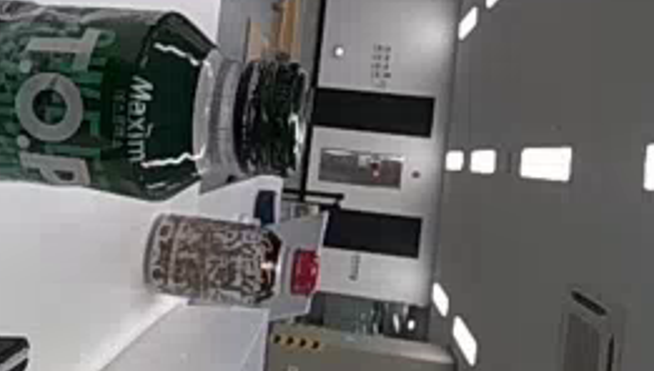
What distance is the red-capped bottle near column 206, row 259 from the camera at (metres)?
About 0.439 metres
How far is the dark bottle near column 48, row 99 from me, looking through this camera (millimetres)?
About 152 millimetres
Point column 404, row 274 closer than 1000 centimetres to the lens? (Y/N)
Y
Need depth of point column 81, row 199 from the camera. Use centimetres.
About 32.2 centimetres
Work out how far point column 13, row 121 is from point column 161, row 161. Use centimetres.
About 4.6 centimetres
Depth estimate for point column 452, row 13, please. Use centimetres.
About 686.0 centimetres
